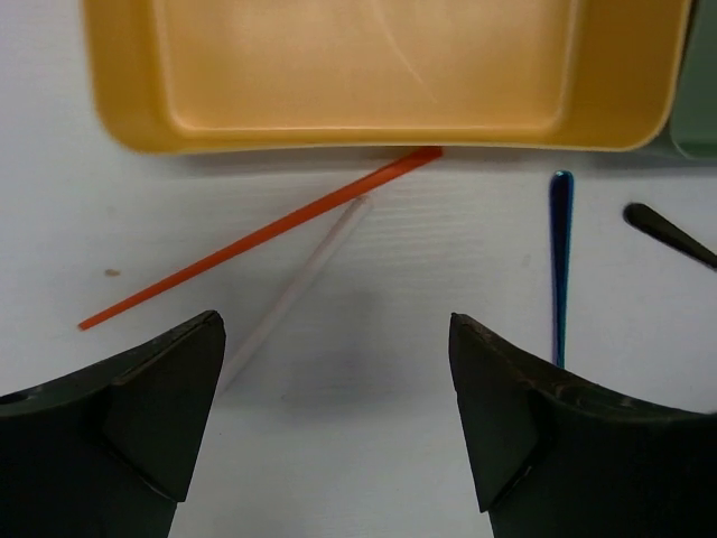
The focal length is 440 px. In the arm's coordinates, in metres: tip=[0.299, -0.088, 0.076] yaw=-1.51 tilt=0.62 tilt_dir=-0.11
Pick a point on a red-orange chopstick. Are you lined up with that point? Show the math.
Red-orange chopstick: pixel (421, 156)
Where the gripper would land if lowered vertically: (324, 271)
Gap right in the picture ≈ 0.044 m
Gap up in the picture ≈ 0.053 m
Picture right, in the arm's axes = (cos(yaw), sin(yaw)) = (cos(-1.51), sin(-1.51)) = (0.061, -0.998)
Picture up, in the arm's axes = (-sin(yaw), cos(yaw)) = (0.998, 0.061)
Move = gap right * picture right + gap up * picture up = 0.044 * (0.061, -0.998) + 0.053 * (0.998, 0.061) = (0.056, -0.041) m
New position = tip + move = (0.299, -0.088) + (0.056, -0.041) = (0.355, -0.129) m
Length of the move = sqrt(0.056^2 + (-0.041)^2) = 0.069 m
Lined up (within 0.02 m)? 0.069 >= 0.02, so no
